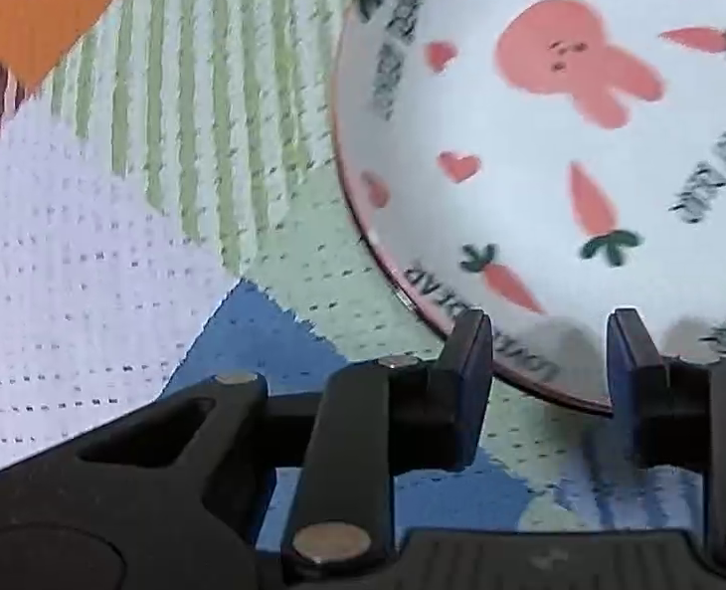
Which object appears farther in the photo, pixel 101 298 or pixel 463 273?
pixel 101 298

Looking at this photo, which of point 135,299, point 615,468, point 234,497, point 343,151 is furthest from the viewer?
point 135,299

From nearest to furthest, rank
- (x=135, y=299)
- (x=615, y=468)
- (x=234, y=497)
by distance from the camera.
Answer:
(x=234, y=497) → (x=615, y=468) → (x=135, y=299)

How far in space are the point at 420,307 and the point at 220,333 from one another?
0.279 ft

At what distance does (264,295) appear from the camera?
0.25 meters

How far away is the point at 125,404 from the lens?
0.24 m

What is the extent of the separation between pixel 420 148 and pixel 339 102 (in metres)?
0.03

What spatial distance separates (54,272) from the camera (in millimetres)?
255

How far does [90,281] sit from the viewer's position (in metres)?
0.25

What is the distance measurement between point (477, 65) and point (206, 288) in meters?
0.12

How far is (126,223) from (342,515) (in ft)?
0.68

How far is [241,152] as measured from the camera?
26.0 cm

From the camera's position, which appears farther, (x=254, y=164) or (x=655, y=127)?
(x=254, y=164)

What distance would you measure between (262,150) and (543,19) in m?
0.11

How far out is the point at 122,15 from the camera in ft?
0.92

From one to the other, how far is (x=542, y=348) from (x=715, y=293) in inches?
2.38

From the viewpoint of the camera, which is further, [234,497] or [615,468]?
[615,468]

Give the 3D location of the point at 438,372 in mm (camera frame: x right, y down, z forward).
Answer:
(11, 12, 113)

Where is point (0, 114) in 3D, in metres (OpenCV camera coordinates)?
(-0.152, -0.064, 0.273)

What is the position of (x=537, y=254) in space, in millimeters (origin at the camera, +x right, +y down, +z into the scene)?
(52, -12, 217)

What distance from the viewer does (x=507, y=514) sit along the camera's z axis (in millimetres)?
223

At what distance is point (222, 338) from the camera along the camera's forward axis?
245mm

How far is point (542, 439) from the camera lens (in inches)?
8.96
